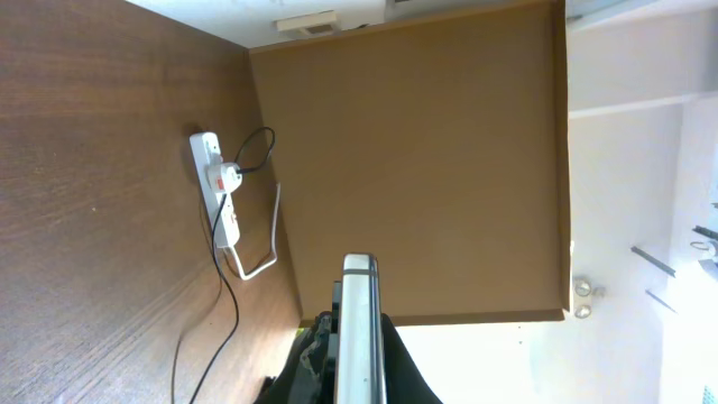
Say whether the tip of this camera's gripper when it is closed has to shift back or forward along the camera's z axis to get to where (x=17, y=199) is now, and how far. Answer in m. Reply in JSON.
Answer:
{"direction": "forward", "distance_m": 0.222}

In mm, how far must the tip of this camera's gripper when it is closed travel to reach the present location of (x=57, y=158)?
409

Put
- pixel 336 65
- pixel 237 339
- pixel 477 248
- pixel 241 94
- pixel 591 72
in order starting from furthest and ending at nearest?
pixel 591 72 > pixel 477 248 > pixel 336 65 > pixel 241 94 > pixel 237 339

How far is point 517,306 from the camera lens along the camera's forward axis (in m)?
1.064

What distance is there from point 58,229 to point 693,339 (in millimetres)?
3695

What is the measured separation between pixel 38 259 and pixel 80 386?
0.433 feet

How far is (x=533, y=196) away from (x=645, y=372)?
3.084 meters

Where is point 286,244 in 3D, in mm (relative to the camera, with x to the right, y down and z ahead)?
(-212, 120, 1061)

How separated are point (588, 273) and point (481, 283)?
2.292 m

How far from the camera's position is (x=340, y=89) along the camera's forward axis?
96.0cm

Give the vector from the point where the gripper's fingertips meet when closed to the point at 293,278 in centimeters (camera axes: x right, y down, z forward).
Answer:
(-19.8, 19.5, 100.0)

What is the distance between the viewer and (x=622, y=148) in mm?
2552

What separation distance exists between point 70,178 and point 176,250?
0.631 feet

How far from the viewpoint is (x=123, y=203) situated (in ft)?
1.450

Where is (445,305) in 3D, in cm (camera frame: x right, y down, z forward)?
(25.8, 30.8, 108.7)

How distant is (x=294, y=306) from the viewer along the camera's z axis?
41.85 inches

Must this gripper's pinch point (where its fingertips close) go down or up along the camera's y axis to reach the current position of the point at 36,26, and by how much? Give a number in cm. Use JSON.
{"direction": "up", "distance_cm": 20.7}

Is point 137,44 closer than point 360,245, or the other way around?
point 137,44

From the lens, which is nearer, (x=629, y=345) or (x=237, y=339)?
(x=237, y=339)

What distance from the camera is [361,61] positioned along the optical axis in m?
0.938

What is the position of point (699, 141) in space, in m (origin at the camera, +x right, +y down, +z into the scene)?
(2.290, -0.410, 2.430)

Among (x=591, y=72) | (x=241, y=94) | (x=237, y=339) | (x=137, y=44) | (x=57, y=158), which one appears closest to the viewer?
(x=57, y=158)

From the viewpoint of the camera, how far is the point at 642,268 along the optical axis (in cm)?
277.0

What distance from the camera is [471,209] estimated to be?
1.005m

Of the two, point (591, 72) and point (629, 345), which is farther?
point (629, 345)

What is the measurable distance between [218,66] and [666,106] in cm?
295.5

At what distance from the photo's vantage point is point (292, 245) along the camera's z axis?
3.557 feet
